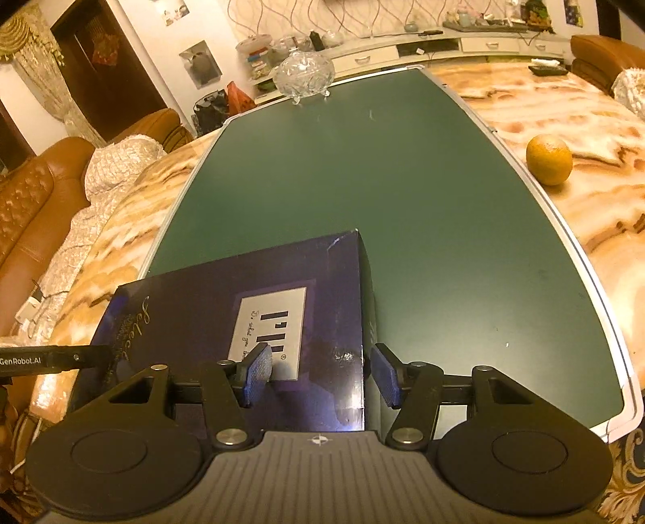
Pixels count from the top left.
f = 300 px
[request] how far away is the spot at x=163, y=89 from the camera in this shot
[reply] 1865 millimeters.
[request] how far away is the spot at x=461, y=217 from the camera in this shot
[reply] 290 millimeters.
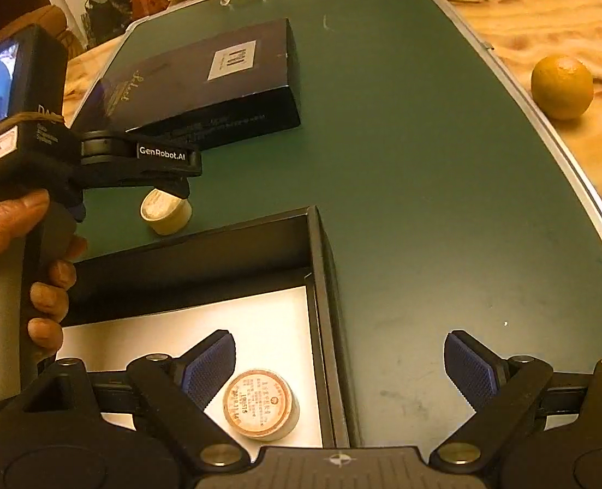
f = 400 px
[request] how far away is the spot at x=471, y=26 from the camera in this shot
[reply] 431 millimeters.
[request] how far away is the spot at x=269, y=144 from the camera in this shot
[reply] 380 millimeters.
